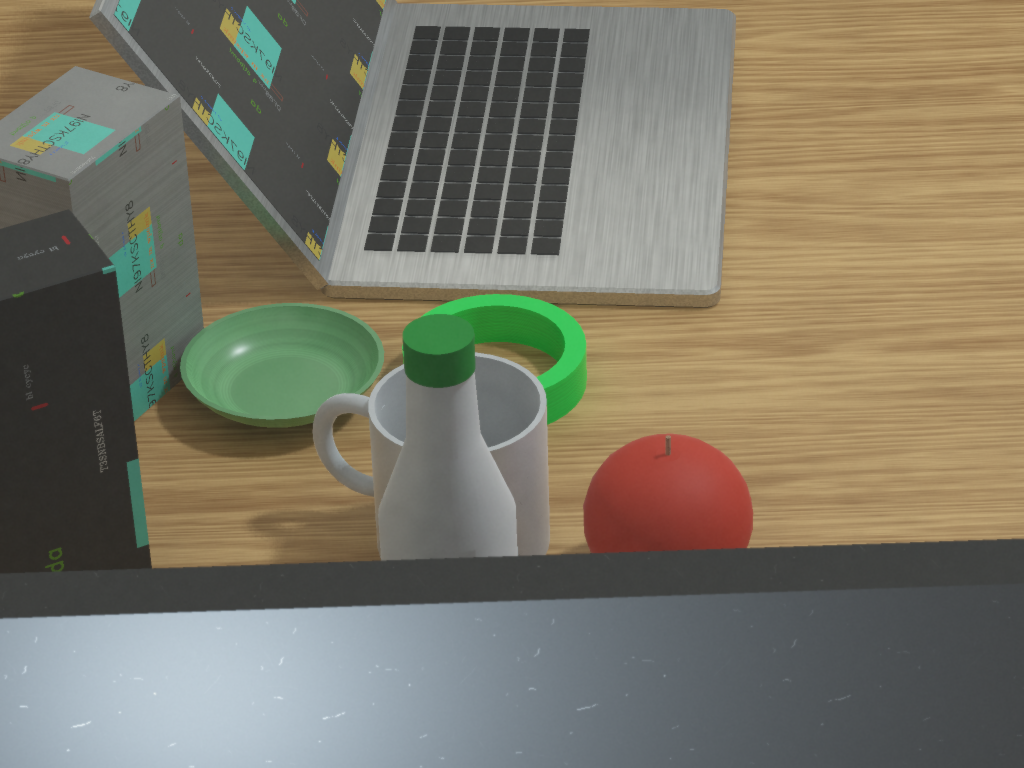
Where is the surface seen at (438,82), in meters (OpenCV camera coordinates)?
(-0.045, -0.186, 1.890)

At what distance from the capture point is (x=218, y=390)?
5.376 feet

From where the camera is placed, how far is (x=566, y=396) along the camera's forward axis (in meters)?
1.616

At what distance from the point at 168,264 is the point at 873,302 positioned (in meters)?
0.392

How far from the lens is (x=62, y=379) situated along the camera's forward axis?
1.425m

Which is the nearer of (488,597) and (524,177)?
(488,597)

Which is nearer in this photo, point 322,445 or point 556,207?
point 322,445

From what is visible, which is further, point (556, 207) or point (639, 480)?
point (556, 207)

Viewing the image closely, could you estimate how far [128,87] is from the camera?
62.43 inches

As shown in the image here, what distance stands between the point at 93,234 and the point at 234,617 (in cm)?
72.8

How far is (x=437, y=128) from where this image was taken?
184.4 centimetres

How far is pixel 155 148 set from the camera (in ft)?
5.158

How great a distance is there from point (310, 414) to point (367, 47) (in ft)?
1.270

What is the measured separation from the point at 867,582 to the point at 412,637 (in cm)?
12.7

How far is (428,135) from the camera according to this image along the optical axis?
1.838 meters

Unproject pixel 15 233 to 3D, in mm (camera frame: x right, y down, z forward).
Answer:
(-232, -70, 1432)

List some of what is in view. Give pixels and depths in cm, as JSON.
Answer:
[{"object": "bowl", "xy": [280, 362], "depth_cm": 166.2}]

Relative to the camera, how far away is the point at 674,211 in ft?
5.781
